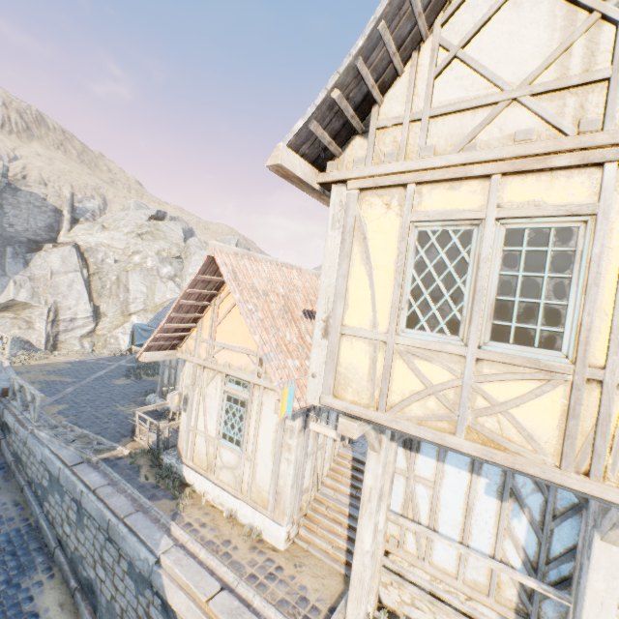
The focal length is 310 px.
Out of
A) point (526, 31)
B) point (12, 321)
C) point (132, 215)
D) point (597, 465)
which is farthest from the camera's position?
point (132, 215)

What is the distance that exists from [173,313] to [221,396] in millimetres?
2427

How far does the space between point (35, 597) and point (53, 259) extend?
36.0 meters

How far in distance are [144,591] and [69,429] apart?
643 centimetres

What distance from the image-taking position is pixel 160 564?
19.5 ft

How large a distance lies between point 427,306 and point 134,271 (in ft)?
126

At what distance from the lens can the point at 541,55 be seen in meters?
3.01

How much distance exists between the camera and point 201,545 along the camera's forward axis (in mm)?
6508

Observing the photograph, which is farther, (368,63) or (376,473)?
(376,473)

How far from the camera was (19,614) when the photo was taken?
23.3ft

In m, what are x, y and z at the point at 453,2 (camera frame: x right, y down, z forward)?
(1.62, -3.46, 3.49)

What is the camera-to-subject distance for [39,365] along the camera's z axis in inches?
680

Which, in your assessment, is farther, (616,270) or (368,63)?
(368,63)

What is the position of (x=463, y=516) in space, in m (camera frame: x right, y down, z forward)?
(2.53, 3.40, 5.07)

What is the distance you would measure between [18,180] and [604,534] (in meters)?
47.2

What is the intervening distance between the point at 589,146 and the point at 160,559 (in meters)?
8.83

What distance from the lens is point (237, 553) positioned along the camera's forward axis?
640cm

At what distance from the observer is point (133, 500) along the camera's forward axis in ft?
24.8

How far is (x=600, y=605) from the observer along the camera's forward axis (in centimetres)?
339

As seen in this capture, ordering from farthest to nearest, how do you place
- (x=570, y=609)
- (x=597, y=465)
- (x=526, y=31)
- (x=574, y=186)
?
(x=570, y=609), (x=526, y=31), (x=574, y=186), (x=597, y=465)

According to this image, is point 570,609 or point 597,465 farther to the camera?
point 570,609

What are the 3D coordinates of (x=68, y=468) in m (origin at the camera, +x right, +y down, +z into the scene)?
(-6.51, 4.29, 8.35)

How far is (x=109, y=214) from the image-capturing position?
1588 inches
